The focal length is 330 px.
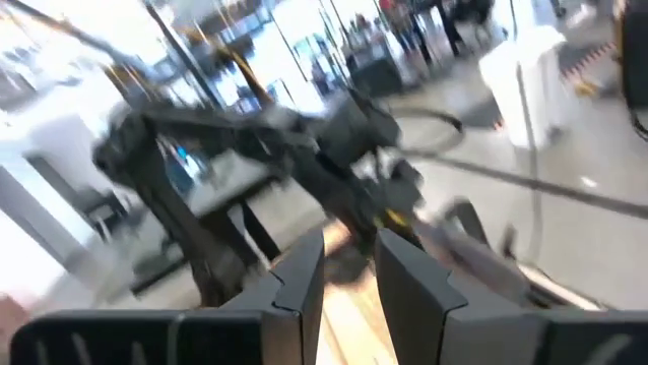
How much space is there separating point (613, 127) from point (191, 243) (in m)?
2.307

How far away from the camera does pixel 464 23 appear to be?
4.166 metres

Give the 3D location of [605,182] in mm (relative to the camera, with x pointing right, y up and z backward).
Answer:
(1340, 0, -1559)

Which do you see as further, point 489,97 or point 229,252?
point 489,97

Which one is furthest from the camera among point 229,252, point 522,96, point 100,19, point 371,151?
point 100,19

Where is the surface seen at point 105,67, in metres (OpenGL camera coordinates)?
(-2.655, 1.391, -3.952)

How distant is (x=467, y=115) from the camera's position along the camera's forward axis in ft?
9.635

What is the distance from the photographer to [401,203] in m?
0.360

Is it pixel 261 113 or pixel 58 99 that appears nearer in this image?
pixel 261 113

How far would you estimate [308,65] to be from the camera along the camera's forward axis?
14.054ft

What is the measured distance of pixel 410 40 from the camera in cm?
434.9

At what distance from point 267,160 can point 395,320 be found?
30.6 cm

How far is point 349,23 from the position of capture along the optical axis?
422.2 centimetres

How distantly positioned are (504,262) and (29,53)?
5083mm

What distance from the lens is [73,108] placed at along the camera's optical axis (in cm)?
404.6

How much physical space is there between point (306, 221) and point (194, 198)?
1691 mm

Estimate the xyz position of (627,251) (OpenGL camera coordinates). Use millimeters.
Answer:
(1145, -261, -1238)

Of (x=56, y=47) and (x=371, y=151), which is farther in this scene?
(x=56, y=47)

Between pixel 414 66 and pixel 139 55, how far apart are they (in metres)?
3.442

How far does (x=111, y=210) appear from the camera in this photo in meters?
4.006

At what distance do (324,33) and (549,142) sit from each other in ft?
10.161

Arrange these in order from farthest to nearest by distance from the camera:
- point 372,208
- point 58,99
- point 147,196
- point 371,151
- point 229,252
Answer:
point 58,99 → point 229,252 → point 147,196 → point 372,208 → point 371,151

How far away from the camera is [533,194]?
172.4 cm
